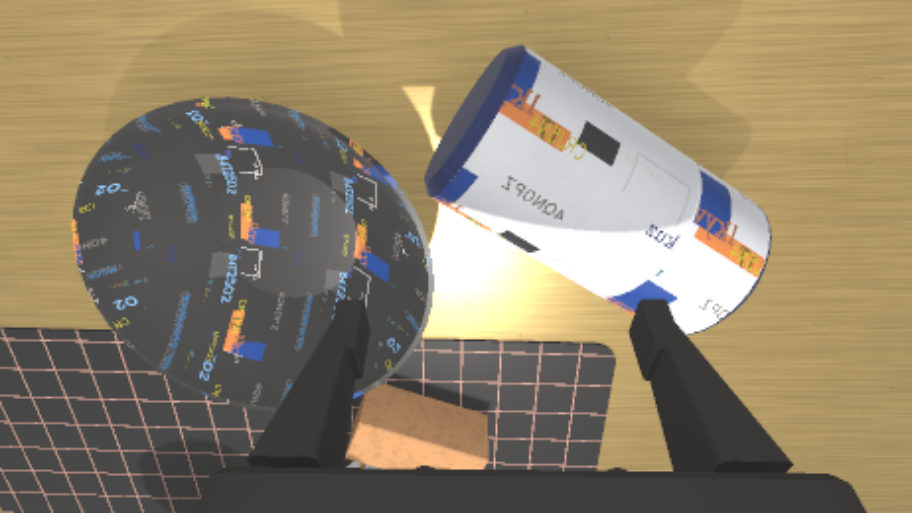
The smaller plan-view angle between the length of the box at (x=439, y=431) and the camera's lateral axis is 20 deg.
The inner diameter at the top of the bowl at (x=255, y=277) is 5.7 inches.
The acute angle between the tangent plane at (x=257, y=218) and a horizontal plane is 0 deg.
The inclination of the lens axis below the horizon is 61 deg.
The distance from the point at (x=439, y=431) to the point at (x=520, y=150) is 7.0 inches.
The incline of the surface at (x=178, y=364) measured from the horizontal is 57 deg.
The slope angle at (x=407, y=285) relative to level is 48 deg.
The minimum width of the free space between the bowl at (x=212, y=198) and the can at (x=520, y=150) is 0.3 inches.
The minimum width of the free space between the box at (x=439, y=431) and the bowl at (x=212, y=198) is 1.0 inches.
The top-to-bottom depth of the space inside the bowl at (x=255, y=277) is 1.5 inches.
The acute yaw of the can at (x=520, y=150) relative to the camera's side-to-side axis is 32 deg.
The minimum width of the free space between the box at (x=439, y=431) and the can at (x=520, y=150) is 4.5 inches.
